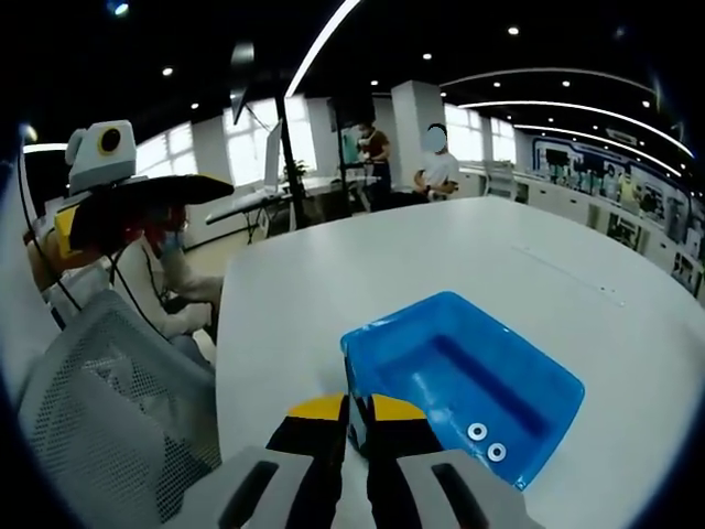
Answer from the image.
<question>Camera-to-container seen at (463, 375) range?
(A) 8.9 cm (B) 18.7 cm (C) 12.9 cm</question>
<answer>B</answer>
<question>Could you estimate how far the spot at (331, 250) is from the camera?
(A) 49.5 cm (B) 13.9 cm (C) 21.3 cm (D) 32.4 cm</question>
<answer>A</answer>
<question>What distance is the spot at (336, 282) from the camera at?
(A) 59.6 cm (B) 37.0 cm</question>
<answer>B</answer>
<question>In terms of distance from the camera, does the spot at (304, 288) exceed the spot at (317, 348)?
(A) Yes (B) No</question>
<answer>A</answer>
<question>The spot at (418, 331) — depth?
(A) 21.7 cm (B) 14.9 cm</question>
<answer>A</answer>
